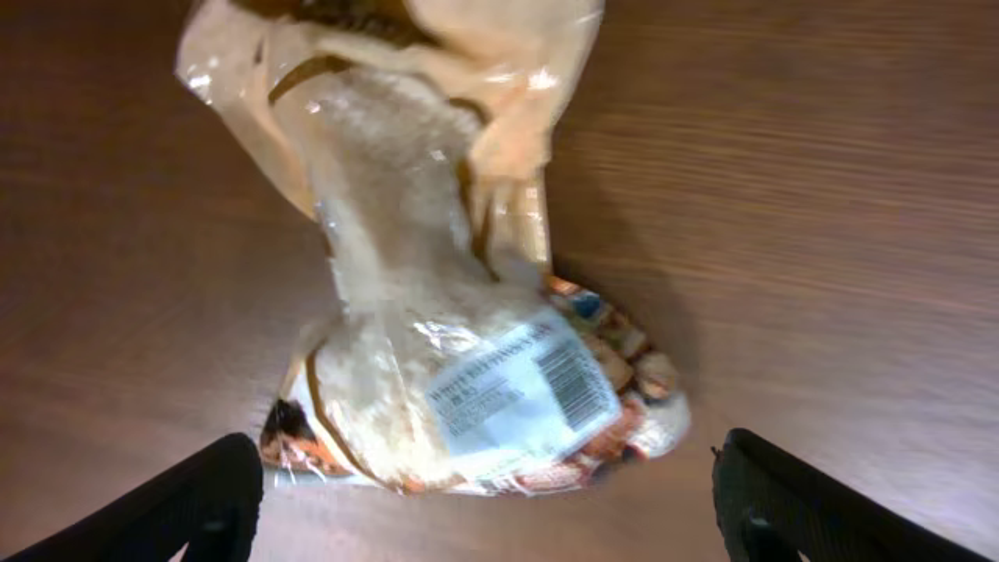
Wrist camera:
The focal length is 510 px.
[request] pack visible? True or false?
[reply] true
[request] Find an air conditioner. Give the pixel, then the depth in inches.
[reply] There isn't an air conditioner in this view.
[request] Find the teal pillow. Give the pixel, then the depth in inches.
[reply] I can't tell, because I don't see any teal pillow.
